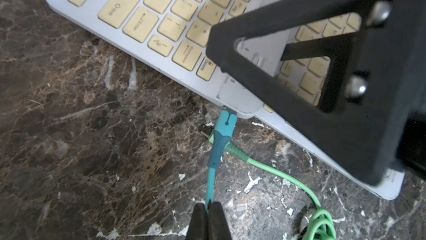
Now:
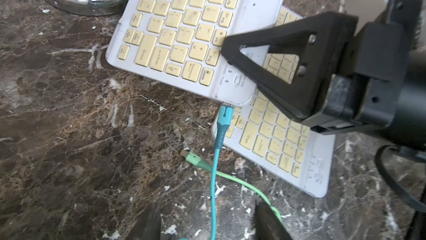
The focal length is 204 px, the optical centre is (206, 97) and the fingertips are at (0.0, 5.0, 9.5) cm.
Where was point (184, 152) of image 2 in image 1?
[207, 130]
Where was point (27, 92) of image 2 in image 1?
out of view
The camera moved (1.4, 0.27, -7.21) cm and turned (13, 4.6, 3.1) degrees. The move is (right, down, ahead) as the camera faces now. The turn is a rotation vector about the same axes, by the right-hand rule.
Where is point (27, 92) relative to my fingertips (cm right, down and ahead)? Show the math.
In image 1: out of view, so can't triangulate
Depth ≈ 20.6 cm
Right of the camera = (x - centre x) × depth / focal length = (27 - 206) × 20.6 / 204 = -18.1 cm
Down from the camera = (y - centre y) × depth / focal length = (92 - 97) × 20.6 / 204 = -0.5 cm
Offset = (right, down, depth) - fingertips = (-18.1, -0.5, 20.6) - (0.0, 5.0, 9.5) = (-18.1, -5.5, 11.1) cm
Between the fingers? no
